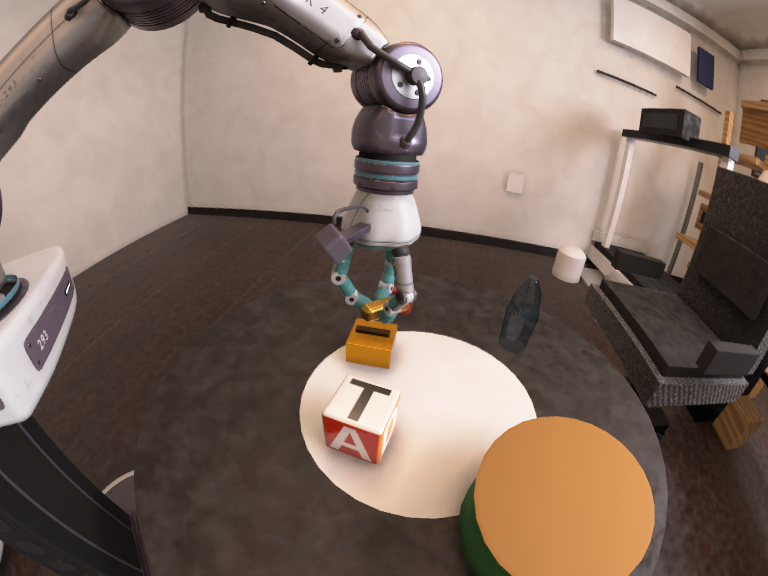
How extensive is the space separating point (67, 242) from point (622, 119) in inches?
196.76

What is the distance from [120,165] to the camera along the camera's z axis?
212.1 cm

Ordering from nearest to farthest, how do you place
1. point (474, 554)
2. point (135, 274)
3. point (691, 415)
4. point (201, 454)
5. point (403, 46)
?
point (403, 46) < point (474, 554) < point (201, 454) < point (691, 415) < point (135, 274)

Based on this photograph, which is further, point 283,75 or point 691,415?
point 283,75

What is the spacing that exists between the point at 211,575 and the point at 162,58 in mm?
3937

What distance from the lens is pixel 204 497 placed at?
1.101ft

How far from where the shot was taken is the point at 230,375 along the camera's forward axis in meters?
0.559

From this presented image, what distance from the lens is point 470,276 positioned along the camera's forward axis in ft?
7.474

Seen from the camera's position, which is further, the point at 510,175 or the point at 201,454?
the point at 510,175

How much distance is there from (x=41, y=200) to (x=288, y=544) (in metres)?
2.920

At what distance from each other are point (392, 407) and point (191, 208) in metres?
3.828

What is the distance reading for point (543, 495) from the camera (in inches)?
11.40

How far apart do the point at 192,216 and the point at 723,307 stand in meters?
4.445

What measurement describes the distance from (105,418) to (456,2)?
11.861ft

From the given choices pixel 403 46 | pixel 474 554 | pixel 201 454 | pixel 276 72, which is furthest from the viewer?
pixel 276 72

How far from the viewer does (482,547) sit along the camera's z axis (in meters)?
0.261

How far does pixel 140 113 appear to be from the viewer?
215.3 centimetres

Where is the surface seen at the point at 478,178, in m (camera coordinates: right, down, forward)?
(0.842, -0.975, 2.636)

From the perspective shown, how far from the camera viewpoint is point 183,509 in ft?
1.014

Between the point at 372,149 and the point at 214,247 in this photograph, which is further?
the point at 214,247

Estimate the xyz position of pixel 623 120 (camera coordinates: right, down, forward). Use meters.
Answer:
(2.205, -1.542, 2.055)

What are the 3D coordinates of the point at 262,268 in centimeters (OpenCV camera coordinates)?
(-86.9, -13.9, 216.2)

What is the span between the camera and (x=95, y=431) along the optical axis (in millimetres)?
822
